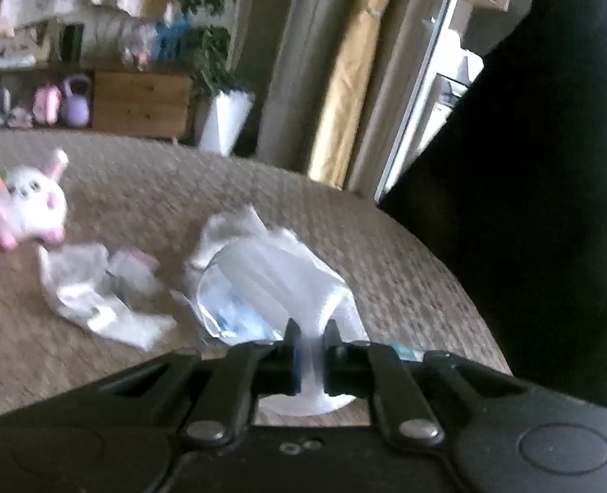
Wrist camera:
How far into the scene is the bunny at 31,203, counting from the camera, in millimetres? About 333 millimetres
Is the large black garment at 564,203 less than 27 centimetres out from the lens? Nope
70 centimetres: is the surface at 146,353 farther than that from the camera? Nope
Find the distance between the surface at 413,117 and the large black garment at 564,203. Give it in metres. About 1.174 metres
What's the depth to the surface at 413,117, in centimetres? About 155.8 centimetres
